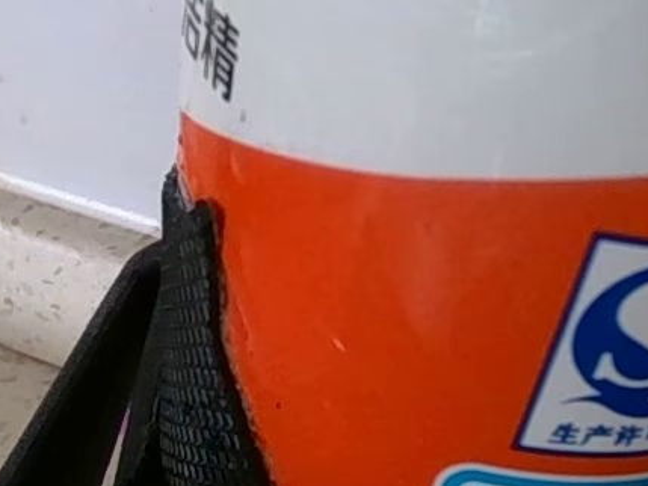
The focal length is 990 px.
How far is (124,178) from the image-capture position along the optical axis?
9.60 inches

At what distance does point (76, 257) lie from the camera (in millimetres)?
256

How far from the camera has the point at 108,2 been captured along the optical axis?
217 mm

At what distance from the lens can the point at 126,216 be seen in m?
0.25

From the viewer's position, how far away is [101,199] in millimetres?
251

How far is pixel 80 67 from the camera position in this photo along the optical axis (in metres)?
0.23

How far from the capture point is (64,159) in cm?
24.7
